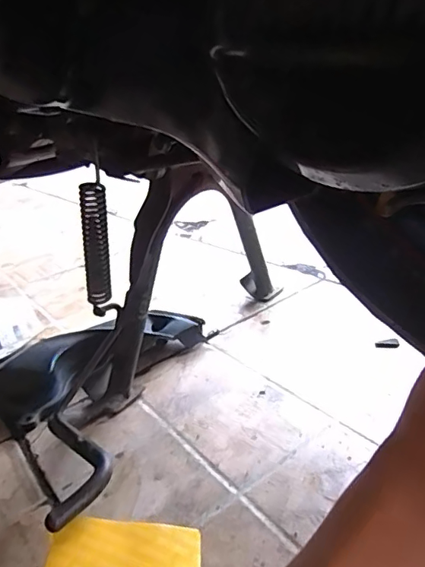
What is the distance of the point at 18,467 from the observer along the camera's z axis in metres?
0.444

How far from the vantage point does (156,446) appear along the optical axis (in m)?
0.436

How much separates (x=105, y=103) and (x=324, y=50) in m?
0.158

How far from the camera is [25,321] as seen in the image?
66.4 centimetres

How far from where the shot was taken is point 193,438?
0.438 meters

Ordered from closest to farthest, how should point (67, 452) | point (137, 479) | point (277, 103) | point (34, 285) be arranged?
point (277, 103), point (137, 479), point (67, 452), point (34, 285)

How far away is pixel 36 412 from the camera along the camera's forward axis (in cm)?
48.9

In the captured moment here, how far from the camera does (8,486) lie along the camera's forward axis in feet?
1.396

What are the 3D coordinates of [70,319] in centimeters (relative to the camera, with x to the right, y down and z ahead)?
(-19.4, 4.3, 71.4)

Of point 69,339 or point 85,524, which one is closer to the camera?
point 85,524

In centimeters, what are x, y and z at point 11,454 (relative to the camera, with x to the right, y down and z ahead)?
(-16.9, 14.1, 45.9)

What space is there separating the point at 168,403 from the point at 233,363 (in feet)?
0.282

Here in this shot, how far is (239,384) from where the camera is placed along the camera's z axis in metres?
0.497

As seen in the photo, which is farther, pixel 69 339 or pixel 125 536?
pixel 69 339

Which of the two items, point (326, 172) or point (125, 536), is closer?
point (326, 172)

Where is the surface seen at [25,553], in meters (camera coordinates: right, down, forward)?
(-0.120, 0.172, 0.361)

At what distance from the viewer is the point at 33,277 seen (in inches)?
35.56

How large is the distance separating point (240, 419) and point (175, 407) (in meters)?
0.066

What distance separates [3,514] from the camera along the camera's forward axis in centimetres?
40.0

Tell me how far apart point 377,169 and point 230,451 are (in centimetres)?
30.8

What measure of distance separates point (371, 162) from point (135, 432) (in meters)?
0.360

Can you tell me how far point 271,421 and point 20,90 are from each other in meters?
0.320

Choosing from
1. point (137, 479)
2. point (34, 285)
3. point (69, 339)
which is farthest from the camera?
point (34, 285)
